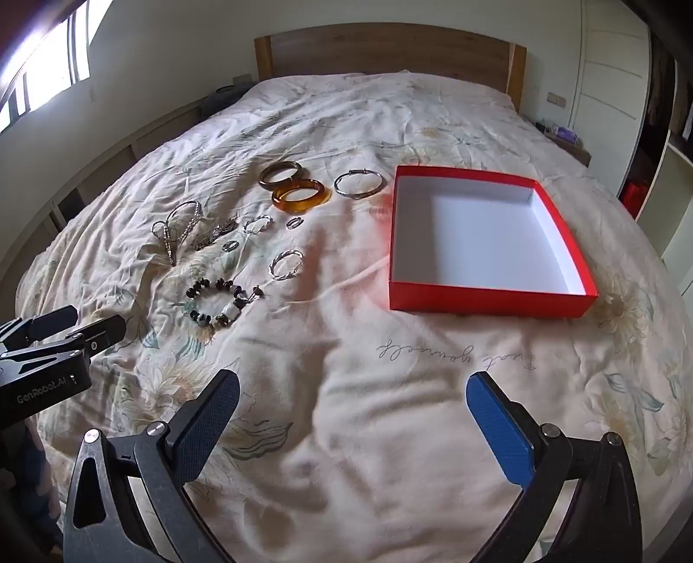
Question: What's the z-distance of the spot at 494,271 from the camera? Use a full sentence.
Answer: Measured from the camera, the spot at 494,271 is 9.9 in away.

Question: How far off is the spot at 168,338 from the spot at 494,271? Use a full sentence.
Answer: The spot at 168,338 lies at a distance from the spot at 494,271 of about 13.3 in.

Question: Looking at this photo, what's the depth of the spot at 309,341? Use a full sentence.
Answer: In camera coordinates, the spot at 309,341 has a depth of 8.4 in.

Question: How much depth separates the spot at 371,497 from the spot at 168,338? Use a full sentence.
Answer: Taking the spot at 371,497 as the reference, the spot at 168,338 is farther away by 3.3 in.

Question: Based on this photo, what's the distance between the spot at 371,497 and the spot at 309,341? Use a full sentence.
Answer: As the crow flies, the spot at 371,497 to the spot at 309,341 is 5.1 in.

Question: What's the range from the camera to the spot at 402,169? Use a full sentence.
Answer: Measured from the camera, the spot at 402,169 is 12.7 in away.

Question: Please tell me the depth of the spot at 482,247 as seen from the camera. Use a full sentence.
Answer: Looking through the camera, the spot at 482,247 is about 10.7 in away.

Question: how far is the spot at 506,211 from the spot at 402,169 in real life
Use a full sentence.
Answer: The real-world distance between the spot at 402,169 and the spot at 506,211 is approximately 6.1 in.

